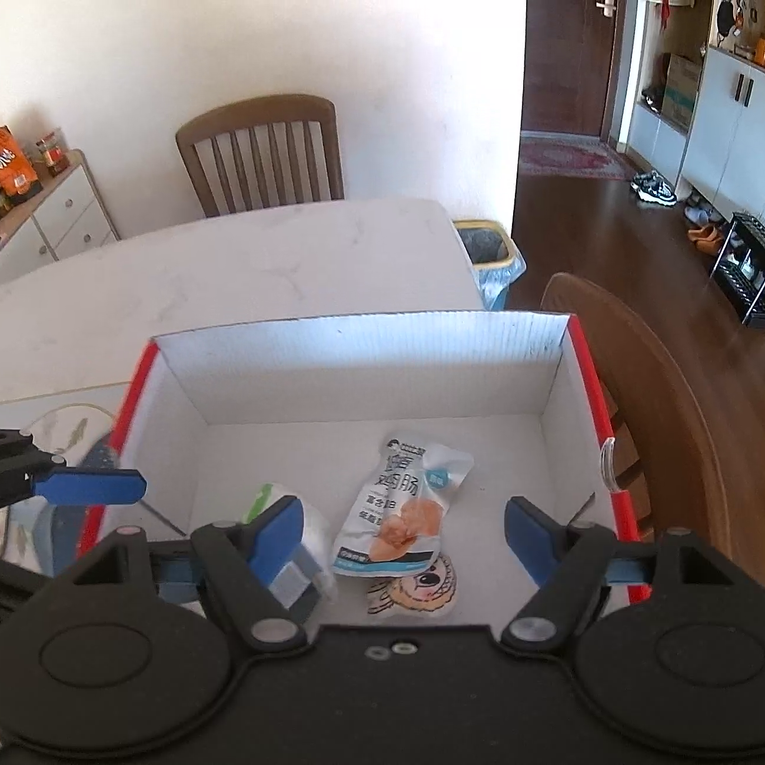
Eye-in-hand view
At what distance from the camera does the small snack at [390, 535] appear? ~10.6 inches
gripper aperture needed for the small snack at [390, 535]? ~2.4 inches
